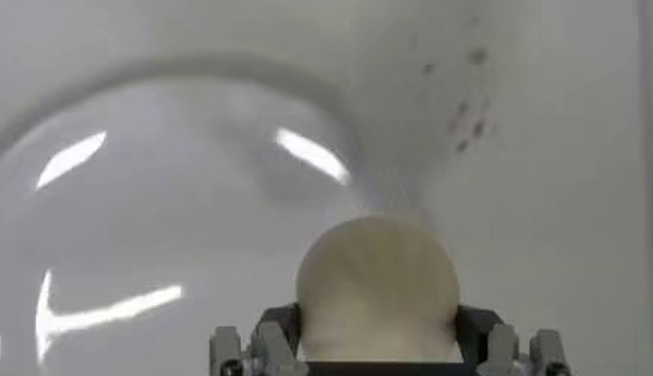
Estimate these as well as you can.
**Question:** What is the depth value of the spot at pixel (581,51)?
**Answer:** 39.6 cm

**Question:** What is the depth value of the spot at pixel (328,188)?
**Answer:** 35.0 cm

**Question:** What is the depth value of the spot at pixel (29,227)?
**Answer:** 31.9 cm

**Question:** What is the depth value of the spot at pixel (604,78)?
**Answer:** 39.8 cm

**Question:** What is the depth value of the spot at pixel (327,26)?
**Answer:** 36.7 cm

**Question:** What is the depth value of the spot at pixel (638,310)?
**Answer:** 39.6 cm

